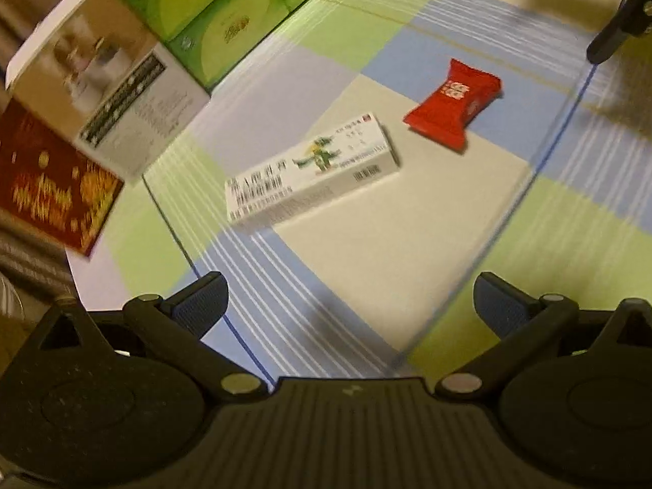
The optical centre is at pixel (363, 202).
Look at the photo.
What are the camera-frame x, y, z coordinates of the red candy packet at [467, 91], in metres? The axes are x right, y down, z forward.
(0.067, -0.068, 0.231)

